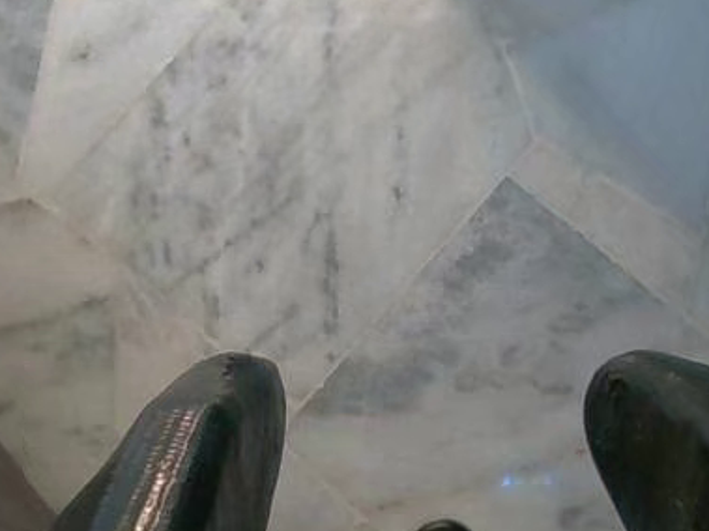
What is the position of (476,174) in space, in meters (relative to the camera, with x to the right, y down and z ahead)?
(0.114, -0.083, 0.708)

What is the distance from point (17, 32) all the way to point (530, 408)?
24.34 inches

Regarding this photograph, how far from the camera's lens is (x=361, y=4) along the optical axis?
0.75 m

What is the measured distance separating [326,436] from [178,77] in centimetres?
37.4

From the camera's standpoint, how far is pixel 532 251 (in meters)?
0.69

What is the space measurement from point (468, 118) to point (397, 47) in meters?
0.10

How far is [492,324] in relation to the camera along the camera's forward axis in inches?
26.75

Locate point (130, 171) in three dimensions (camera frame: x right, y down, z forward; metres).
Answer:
(-0.213, -0.089, 0.747)

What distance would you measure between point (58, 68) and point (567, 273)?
53.1 centimetres

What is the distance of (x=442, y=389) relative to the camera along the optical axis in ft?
2.21

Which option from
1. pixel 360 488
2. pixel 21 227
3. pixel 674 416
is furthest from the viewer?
pixel 21 227

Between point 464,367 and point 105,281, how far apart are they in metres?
0.35

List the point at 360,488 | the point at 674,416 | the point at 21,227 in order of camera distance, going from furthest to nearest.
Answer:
the point at 21,227
the point at 360,488
the point at 674,416

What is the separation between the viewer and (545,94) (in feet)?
2.35

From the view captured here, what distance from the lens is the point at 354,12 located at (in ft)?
2.46

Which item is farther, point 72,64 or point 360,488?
point 72,64

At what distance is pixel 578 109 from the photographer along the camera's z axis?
709mm

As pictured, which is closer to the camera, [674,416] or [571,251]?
[674,416]

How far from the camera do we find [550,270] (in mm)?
683

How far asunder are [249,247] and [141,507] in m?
0.66

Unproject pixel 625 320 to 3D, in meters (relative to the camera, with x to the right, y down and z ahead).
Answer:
(0.245, 0.050, 0.667)

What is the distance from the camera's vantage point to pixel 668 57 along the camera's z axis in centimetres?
70.9

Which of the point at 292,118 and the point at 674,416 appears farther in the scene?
the point at 292,118
